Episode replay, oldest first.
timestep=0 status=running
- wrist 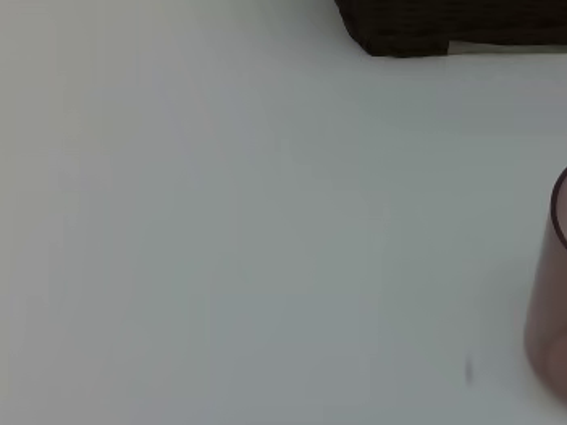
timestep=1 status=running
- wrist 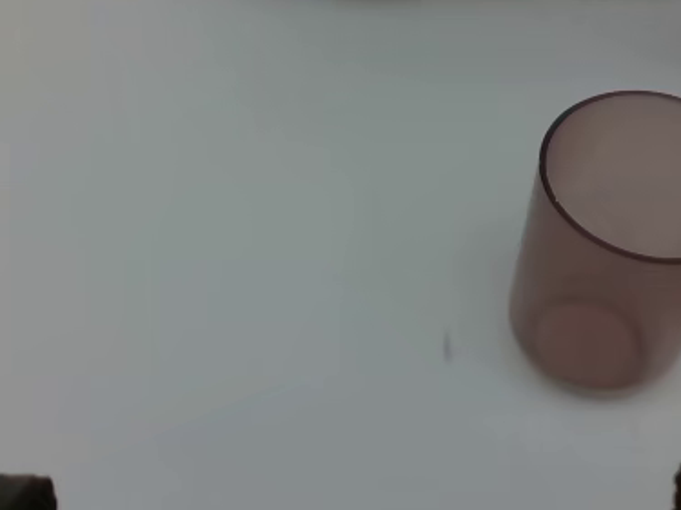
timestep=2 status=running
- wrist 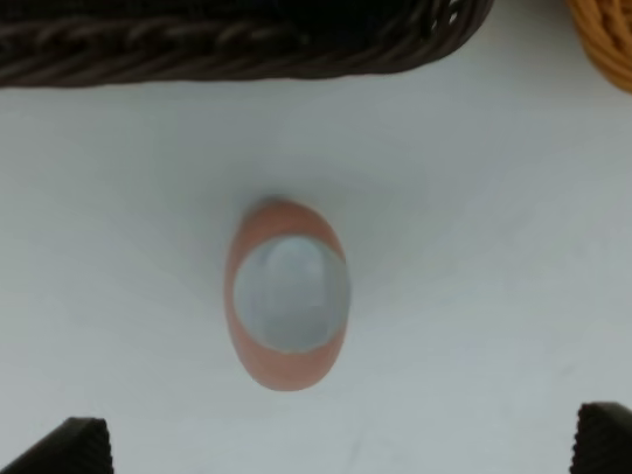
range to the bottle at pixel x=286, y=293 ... 16.3 cm.
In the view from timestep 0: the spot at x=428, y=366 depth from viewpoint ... 41.0 cm.
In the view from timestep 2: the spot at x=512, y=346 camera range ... 28.0 cm.
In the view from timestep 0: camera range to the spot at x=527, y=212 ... 46.1 cm.
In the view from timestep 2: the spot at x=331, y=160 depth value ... 27.3 cm.
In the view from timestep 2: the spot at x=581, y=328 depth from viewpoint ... 28.3 cm.
